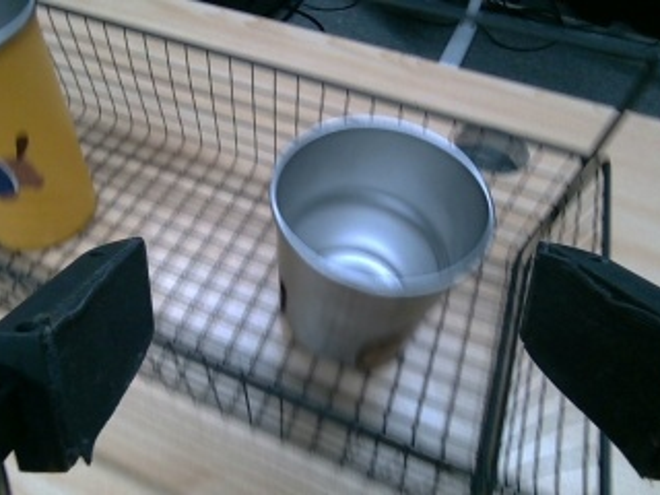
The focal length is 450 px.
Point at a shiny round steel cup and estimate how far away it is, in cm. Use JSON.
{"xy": [382, 205], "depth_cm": 21.1}
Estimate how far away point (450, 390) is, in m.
0.20
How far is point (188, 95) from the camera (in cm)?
32.3
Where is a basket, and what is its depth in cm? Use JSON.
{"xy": [452, 421], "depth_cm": 19.5}
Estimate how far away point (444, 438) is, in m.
0.19
